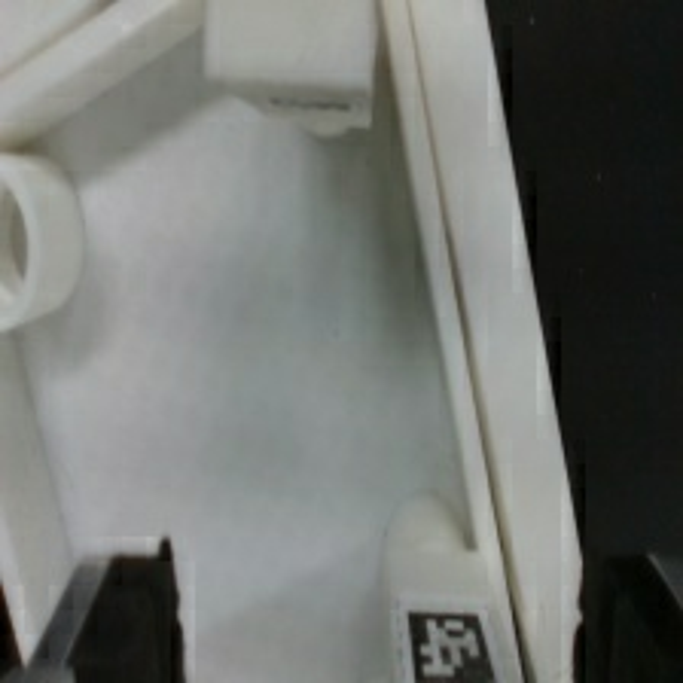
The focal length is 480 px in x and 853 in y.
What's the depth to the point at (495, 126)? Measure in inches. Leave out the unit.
5.6
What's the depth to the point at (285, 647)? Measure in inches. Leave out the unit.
7.4
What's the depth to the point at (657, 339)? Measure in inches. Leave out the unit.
6.8
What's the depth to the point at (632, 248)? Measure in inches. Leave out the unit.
6.7
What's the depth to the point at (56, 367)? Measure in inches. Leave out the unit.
7.2
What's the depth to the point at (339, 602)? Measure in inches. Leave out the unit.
7.3
